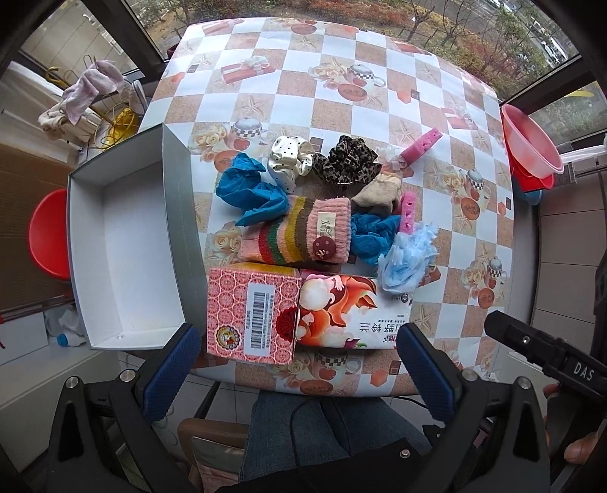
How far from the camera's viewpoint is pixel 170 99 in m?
0.315

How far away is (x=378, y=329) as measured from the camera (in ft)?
0.894

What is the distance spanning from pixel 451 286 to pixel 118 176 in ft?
2.044

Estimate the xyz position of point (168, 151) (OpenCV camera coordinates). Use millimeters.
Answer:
(-164, -137, 241)

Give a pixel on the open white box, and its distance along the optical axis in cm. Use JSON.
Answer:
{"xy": [125, 250], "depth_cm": 32.2}

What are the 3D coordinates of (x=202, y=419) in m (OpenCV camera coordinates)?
(-0.272, 0.458, 0.505)

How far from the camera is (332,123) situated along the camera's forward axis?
0.328m

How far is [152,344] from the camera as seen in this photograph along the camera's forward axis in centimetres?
25.1

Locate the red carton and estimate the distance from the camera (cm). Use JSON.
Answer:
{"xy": [252, 313], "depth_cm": 18.3}

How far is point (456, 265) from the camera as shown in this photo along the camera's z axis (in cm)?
34.0

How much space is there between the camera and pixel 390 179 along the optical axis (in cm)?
28.2

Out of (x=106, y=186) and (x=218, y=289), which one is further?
(x=106, y=186)

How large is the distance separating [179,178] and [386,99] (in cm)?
37.0

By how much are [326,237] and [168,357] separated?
0.214 metres

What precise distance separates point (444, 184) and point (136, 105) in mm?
1151

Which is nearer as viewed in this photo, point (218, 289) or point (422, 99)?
point (218, 289)

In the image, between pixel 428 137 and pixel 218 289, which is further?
pixel 428 137

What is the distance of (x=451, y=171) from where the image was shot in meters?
0.335

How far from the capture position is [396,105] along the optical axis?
0.327 metres
